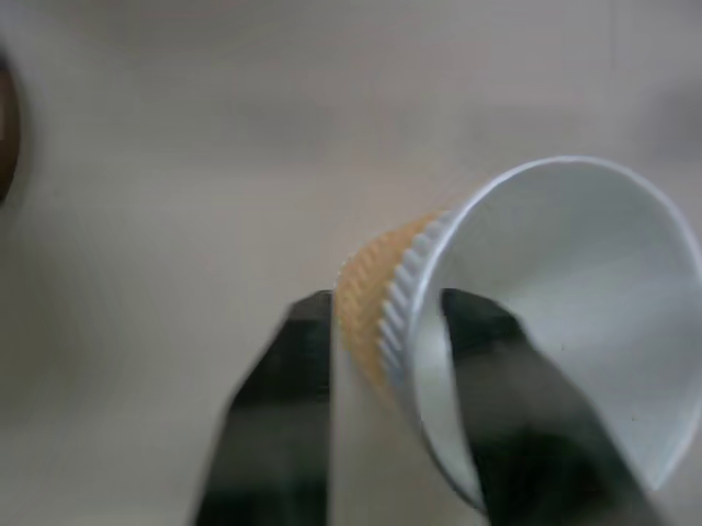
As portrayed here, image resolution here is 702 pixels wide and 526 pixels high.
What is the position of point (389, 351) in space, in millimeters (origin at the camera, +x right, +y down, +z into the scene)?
(9, 18, 85)

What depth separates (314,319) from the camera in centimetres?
8.0

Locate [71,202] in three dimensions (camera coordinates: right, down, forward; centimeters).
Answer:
(-8.7, -1.9, 13.6)

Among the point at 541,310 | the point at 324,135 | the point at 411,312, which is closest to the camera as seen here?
the point at 411,312

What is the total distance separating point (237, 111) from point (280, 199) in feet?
0.113

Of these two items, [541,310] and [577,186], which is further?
[541,310]

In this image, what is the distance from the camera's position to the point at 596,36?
204 millimetres

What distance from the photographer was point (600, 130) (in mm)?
205

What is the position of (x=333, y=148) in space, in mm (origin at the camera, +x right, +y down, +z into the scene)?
(-4, -43, 163)

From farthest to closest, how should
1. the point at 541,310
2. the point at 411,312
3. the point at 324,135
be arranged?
the point at 324,135 > the point at 541,310 > the point at 411,312

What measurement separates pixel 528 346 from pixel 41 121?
0.495 ft

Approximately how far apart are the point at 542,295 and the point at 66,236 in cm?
14.7

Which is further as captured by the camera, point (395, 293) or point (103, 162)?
point (103, 162)

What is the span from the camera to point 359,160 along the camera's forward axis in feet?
0.546

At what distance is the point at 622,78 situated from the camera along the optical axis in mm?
210

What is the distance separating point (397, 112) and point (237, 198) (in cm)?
7.2

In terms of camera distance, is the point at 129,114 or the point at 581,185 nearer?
the point at 581,185

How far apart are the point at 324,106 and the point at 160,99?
0.187 feet

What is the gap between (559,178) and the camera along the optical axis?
0.087 m

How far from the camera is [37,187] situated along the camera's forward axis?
5.23 inches

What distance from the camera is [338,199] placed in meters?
0.164

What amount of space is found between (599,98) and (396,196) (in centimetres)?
11.9

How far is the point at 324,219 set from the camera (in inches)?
6.39
